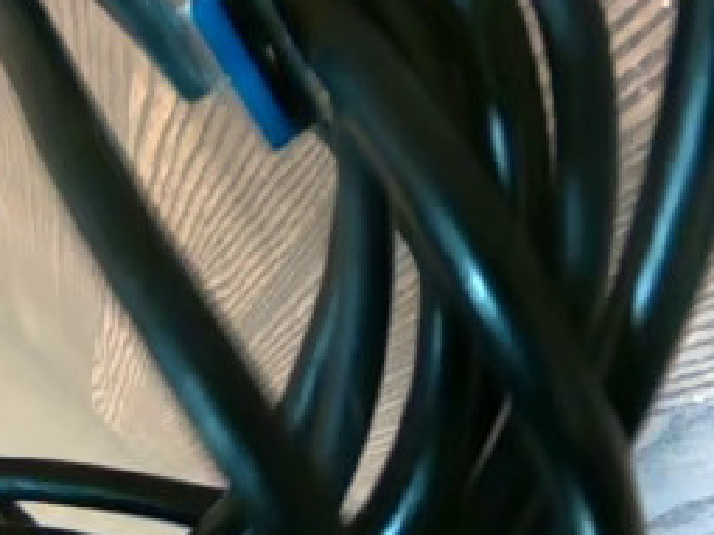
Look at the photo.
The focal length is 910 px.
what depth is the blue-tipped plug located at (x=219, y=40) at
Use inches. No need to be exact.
Depth: 3 in.
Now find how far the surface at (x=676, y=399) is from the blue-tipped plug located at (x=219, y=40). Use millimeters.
Somewhere around 162 mm.
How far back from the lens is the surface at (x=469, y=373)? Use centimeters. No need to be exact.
It's about 8 cm away.
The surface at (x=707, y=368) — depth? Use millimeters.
It's roughly 191 mm from the lens.
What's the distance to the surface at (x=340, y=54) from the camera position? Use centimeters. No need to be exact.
7 cm from the camera.
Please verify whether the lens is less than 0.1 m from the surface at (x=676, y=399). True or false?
false
